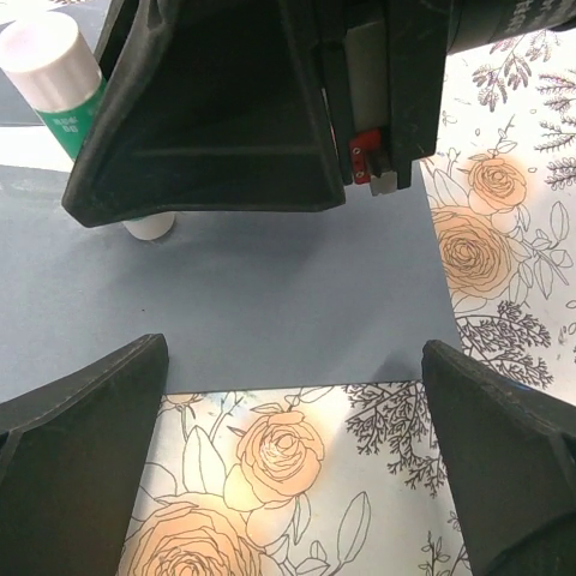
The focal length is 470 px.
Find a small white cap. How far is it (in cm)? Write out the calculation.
Position in the image: (41, 51)
Edges: (12, 82), (85, 42)
Span in pixels = √((85 - 12)² + (82 - 42)²) = 83 px
Physical span ≈ 1.9 cm
Depth = focal length × physical span / span in pixels = 470 × 1.9 / 83 = 10.8 cm
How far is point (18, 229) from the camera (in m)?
0.164
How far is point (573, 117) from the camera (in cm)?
22.8
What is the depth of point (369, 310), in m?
0.170
